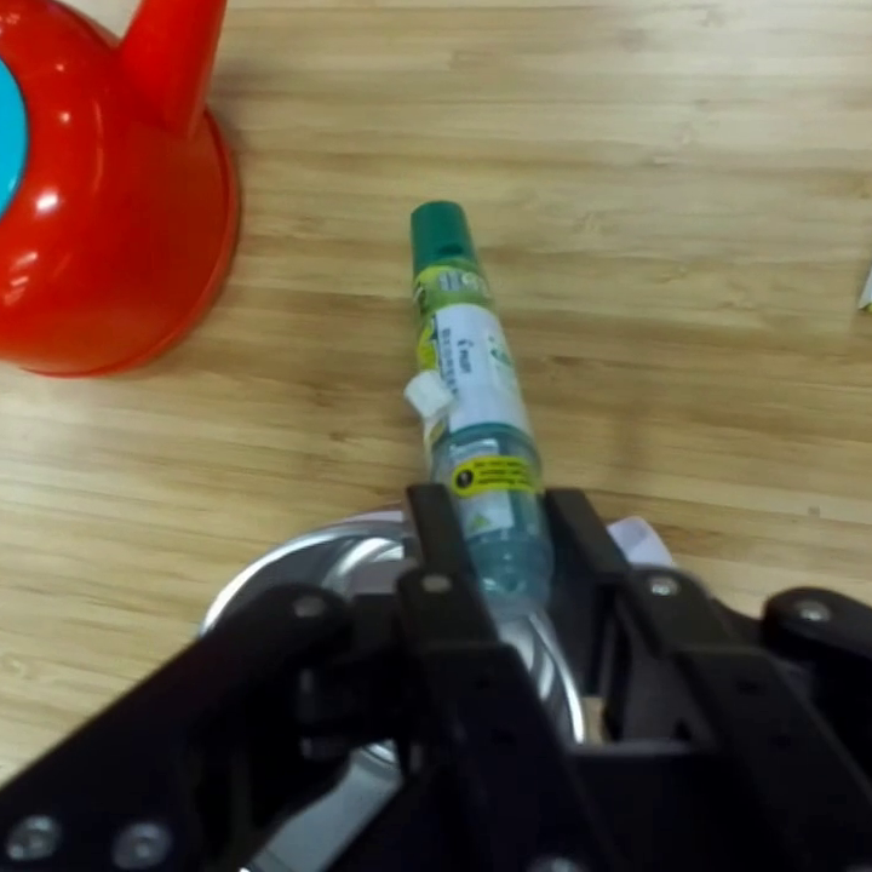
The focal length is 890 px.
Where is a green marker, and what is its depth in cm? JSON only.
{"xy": [485, 464], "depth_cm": 16.6}
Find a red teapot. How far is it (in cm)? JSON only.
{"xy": [28, 219], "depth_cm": 22.5}
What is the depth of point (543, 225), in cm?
27.2
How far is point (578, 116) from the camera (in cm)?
27.0
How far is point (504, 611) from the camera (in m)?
0.149
